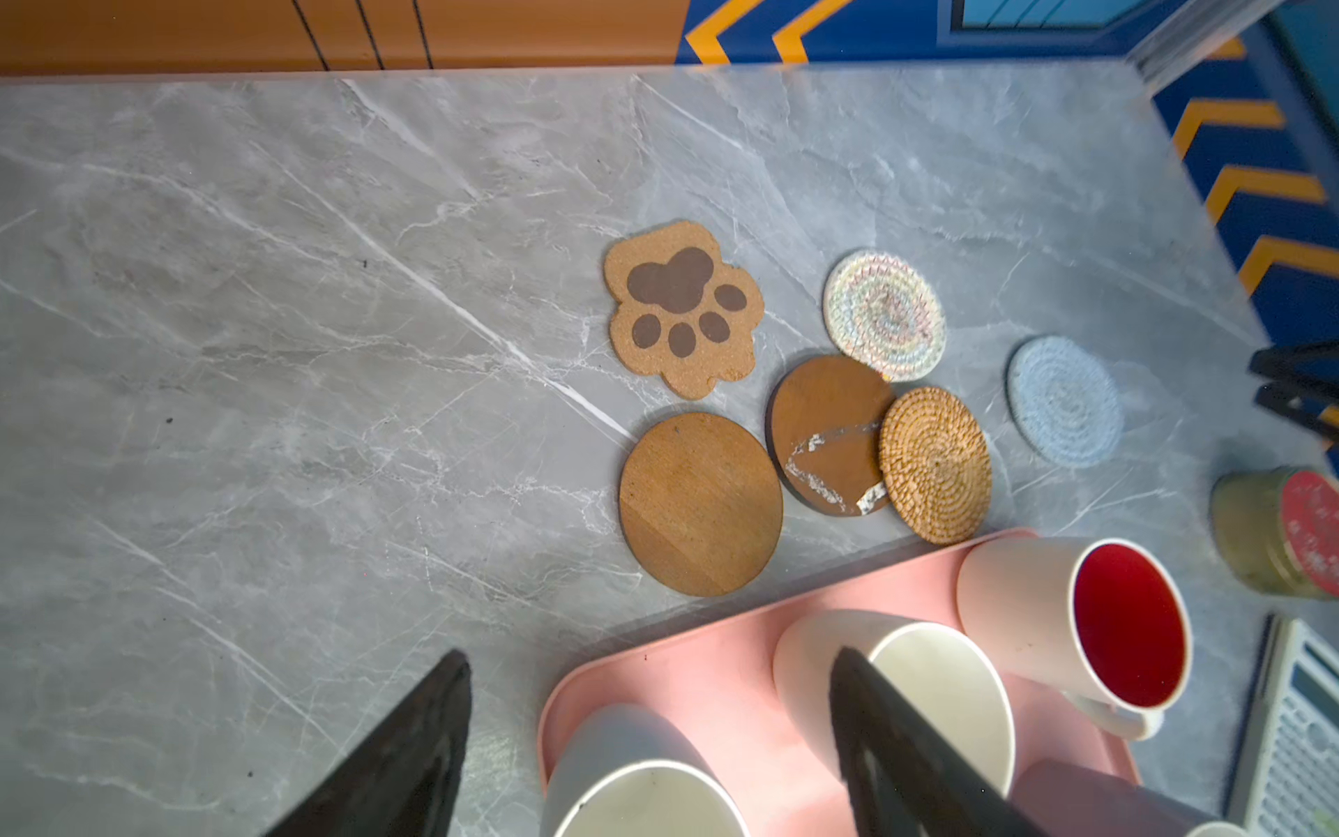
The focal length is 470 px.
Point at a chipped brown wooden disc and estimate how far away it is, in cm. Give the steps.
Location: (825, 427)
Edges: (815, 509), (838, 355)
Span in pixels = √((838 - 815)² + (509 - 355)²) = 156 px
Actual span ≈ 10.8 cm
Depth = focal length · actual span / span in pixels = 470 · 10.8 / 156 = 32.5 cm
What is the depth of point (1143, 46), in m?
0.543
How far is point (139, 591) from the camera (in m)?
0.242
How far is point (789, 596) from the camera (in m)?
0.313
